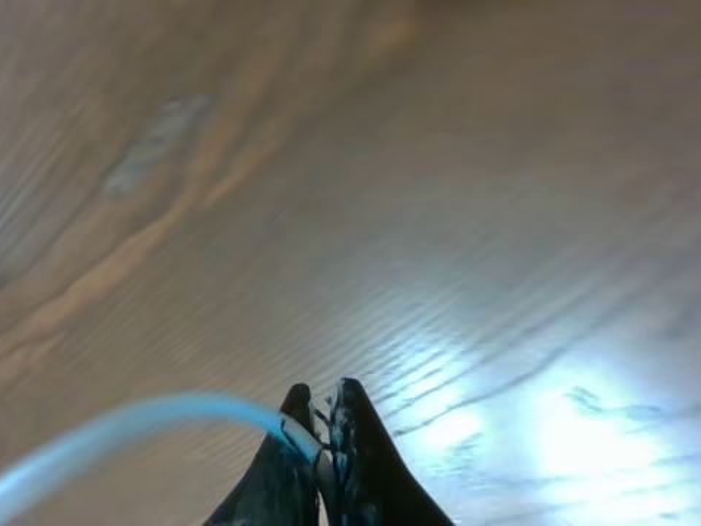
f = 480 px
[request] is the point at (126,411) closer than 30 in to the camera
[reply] Yes.
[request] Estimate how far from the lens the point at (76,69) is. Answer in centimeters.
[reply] 24.7 cm.
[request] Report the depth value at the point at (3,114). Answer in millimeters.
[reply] 264 mm.
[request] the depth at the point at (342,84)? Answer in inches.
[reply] 8.7 in.
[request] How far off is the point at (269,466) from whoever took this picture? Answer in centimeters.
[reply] 6.8 cm.
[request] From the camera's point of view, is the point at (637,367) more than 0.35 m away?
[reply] No.
